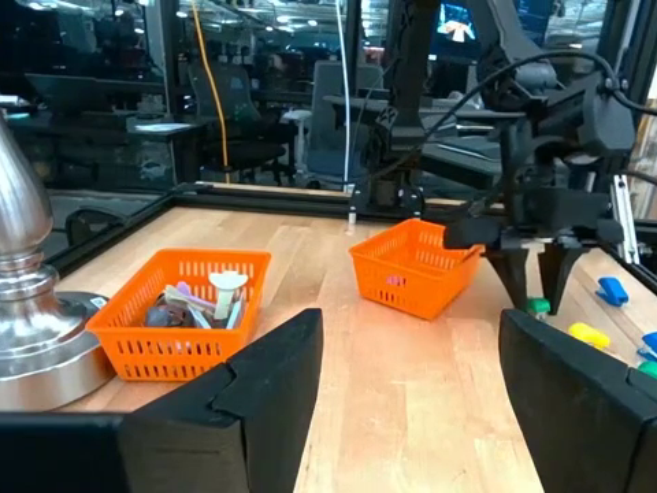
What translation, sideways and vertical only, points the jaws at the small orange basket at pixel (155, 354), in cm?
Answer: Left: 17.1 centimeters, down: 13.1 centimeters.
How far in front of the end effector tip, along its axis, is the small orange basket at pixel (155, 354), in cm?
Answer: 18.8 centimeters.
